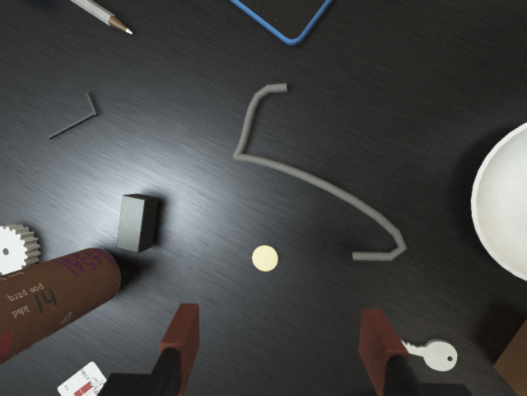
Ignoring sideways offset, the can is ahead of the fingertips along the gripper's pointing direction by 5.0 centimetres.
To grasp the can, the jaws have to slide left.
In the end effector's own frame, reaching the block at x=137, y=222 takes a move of 11.4 centimetres to the left, 2.9 centimetres up and 10.2 centimetres forward.
